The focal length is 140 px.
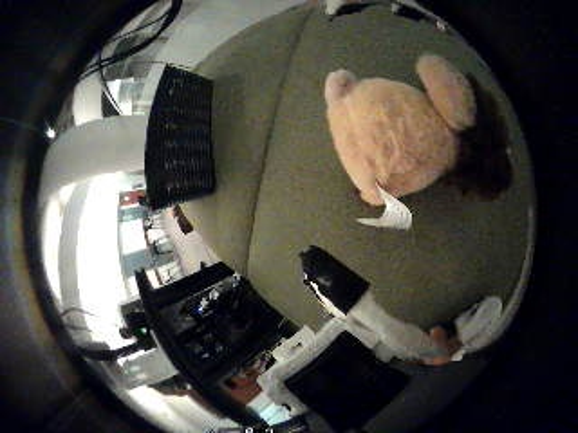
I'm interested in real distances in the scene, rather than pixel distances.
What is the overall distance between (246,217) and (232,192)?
0.063 meters

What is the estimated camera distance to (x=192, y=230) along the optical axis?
1203mm

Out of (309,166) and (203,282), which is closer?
(309,166)

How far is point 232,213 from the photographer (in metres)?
0.285

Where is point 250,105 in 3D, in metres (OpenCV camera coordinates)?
(-0.066, -0.196, 0.200)

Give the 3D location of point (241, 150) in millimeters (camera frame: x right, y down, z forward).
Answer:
(-85, -117, 232)

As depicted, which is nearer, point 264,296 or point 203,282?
point 264,296

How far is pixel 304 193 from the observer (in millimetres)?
182

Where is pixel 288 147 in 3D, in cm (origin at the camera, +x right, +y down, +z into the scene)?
(0.2, -9.4, 18.1)

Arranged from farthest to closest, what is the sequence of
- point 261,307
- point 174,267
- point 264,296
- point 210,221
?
point 174,267, point 261,307, point 210,221, point 264,296

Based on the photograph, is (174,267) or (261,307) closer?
(261,307)

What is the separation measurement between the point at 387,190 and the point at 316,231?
0.401ft

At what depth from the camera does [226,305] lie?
1.782 feet

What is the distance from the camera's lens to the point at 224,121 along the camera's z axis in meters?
0.245

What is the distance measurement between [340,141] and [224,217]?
300 millimetres

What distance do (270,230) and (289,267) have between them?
74 millimetres

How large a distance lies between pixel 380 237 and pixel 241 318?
70.8 centimetres

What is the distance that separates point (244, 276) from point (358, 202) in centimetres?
32.0

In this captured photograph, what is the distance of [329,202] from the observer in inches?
6.45

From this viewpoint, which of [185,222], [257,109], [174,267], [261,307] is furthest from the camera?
[174,267]

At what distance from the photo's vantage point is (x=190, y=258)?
7.783ft

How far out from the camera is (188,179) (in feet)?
0.741

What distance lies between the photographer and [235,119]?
0.226 meters
